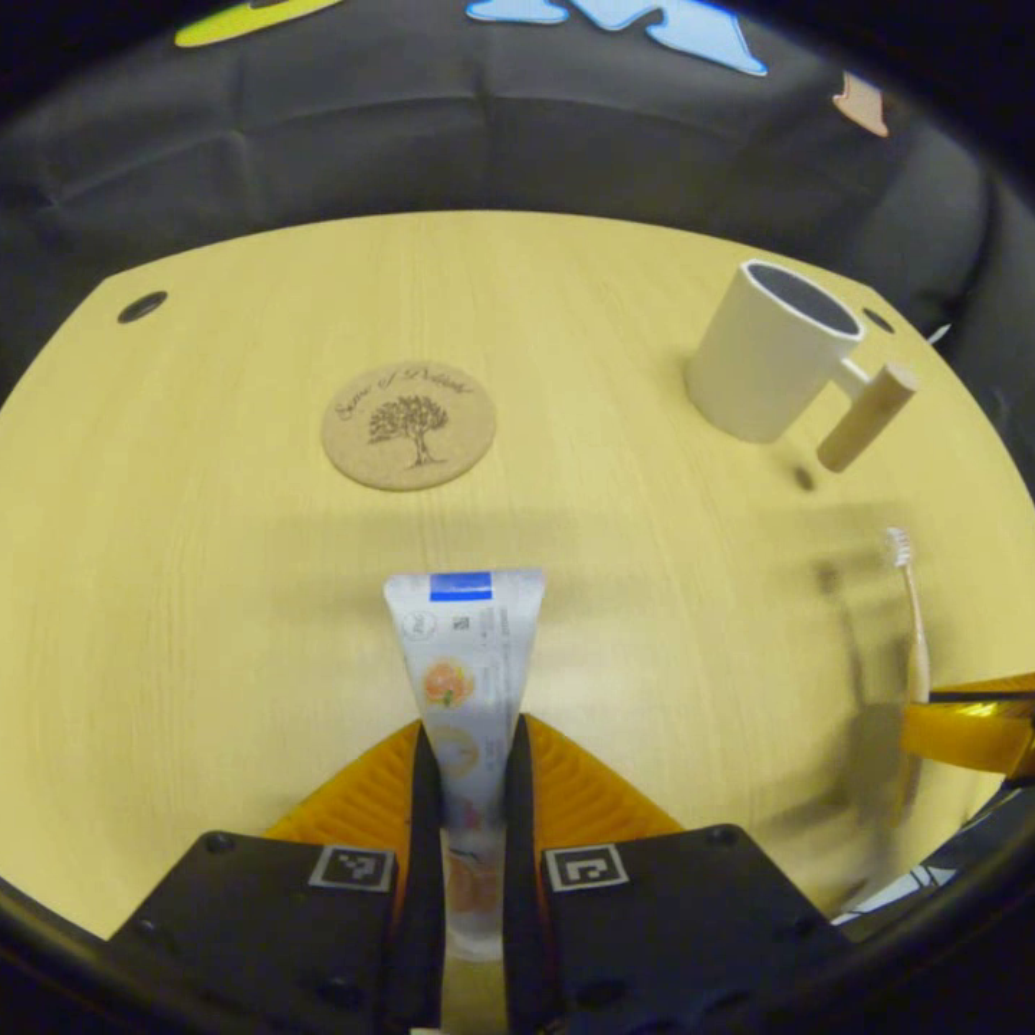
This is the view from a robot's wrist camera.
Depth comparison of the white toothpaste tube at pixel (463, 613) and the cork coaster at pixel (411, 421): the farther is the cork coaster.
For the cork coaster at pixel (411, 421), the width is 10.3 centimetres.
